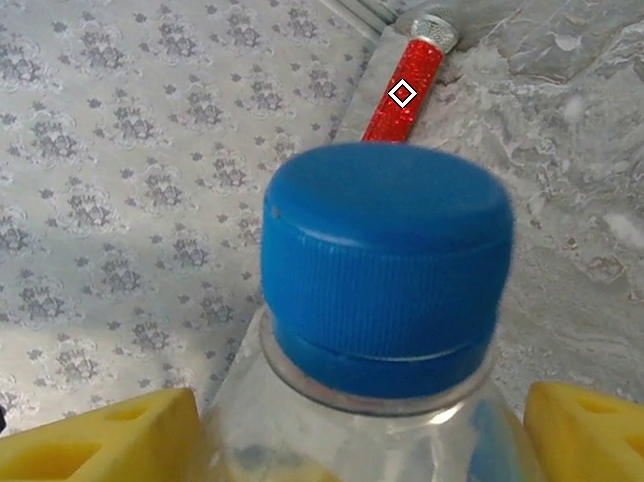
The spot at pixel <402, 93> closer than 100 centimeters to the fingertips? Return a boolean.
True

